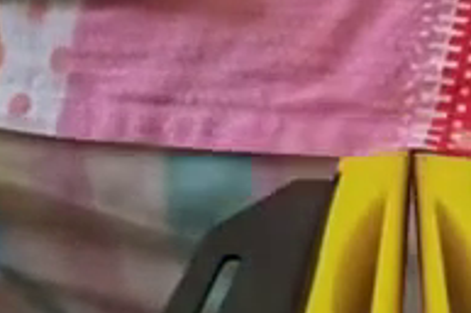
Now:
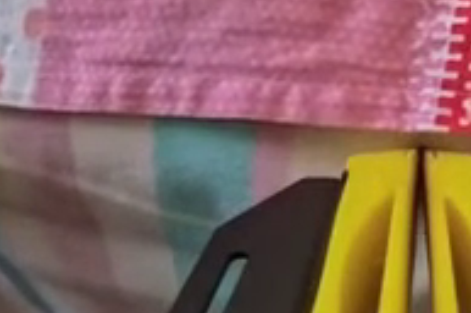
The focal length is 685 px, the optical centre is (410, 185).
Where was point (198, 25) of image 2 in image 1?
[211, 67]
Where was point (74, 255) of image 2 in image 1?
[86, 268]
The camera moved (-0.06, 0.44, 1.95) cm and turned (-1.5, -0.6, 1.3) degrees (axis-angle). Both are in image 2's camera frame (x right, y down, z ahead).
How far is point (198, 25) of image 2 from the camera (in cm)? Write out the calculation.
Same point in image 1: (211, 67)
Lens distortion: too large to triangulate
Depth ≈ 16.9 cm
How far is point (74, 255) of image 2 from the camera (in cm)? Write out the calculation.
Same point in image 1: (86, 268)
Lens distortion: too large to triangulate
Depth ≈ 21.0 cm
